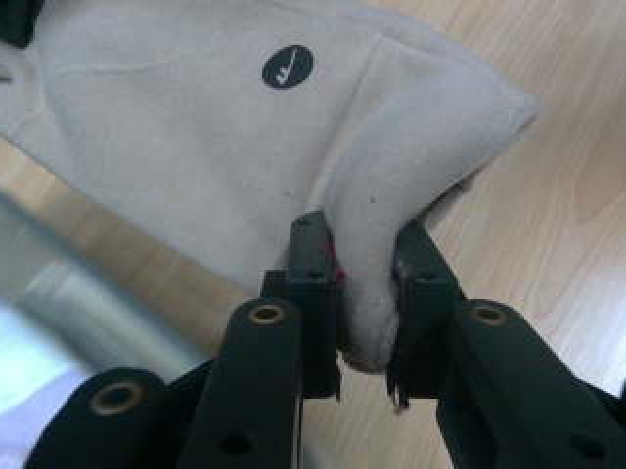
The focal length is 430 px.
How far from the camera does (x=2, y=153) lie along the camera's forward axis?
369 mm

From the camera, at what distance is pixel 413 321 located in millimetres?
77

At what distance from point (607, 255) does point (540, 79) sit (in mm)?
121

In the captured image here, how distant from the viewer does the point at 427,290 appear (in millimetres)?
75

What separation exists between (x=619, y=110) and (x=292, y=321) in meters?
0.267

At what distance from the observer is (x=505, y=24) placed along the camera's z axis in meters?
0.291

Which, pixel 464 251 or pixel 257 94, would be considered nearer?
pixel 257 94

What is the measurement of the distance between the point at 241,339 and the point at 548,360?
1.78 inches

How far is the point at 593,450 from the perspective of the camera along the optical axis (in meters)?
0.047

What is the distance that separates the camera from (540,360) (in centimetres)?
6.1

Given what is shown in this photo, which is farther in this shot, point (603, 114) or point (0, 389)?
point (603, 114)

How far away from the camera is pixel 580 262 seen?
21.6 cm

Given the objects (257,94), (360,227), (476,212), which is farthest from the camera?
(476,212)

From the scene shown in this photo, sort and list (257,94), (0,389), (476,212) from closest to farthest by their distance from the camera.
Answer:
(257,94)
(0,389)
(476,212)

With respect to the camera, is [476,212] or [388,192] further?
[476,212]

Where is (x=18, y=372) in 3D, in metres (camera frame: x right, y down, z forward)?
(-0.136, 0.064, 0.194)

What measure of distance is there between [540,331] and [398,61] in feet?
0.516

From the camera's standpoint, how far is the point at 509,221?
0.234m

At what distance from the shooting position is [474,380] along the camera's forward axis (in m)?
0.062

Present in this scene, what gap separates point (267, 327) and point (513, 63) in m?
0.281

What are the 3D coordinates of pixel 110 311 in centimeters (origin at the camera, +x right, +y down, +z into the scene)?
(-12.7, 4.9, 26.6)

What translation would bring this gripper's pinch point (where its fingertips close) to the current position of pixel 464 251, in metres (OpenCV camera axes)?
(0.074, 0.002, 0.121)

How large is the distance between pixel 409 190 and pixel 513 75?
22.8 cm

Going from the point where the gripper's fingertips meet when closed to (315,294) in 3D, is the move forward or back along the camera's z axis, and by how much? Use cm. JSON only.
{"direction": "back", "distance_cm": 3.7}

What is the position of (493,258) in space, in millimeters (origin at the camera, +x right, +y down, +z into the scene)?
(97, 13, 228)

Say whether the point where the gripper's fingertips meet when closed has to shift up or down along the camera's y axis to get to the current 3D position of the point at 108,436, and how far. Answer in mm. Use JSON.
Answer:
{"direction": "down", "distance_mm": 17}

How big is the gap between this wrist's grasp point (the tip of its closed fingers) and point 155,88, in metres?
0.089
